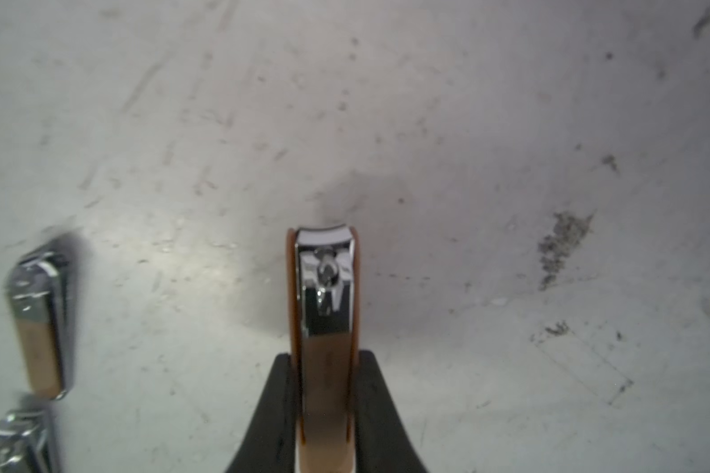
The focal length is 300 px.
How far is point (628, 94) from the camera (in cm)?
9.2
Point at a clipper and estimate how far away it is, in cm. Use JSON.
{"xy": [322, 250], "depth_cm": 7.8}
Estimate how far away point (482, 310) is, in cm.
10.9
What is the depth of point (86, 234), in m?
0.099
